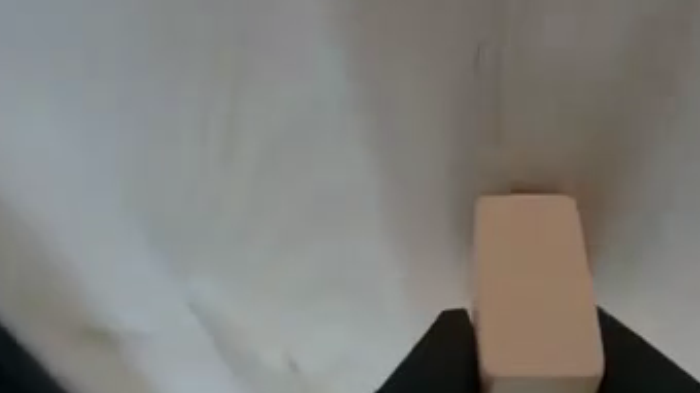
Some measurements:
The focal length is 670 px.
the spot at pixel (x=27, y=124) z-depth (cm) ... 11.3
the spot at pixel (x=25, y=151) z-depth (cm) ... 11.8
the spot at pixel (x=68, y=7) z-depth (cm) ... 9.5
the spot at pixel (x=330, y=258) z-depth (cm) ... 11.9
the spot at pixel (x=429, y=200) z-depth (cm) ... 10.4
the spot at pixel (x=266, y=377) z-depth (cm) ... 15.4
